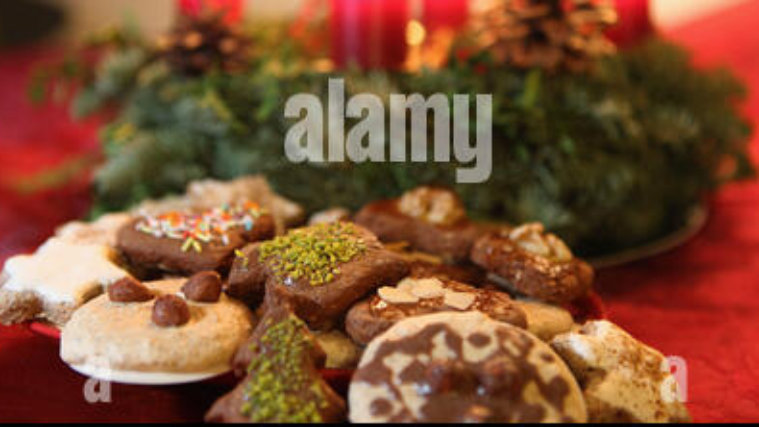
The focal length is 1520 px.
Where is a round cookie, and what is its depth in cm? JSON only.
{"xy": [462, 376], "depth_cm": 39.2}
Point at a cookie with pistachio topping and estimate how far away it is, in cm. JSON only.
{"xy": [316, 270], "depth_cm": 44.0}
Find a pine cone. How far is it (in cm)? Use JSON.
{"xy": [548, 2], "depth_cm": 56.1}
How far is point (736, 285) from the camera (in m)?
0.555
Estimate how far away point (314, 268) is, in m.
0.441
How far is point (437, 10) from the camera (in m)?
0.667
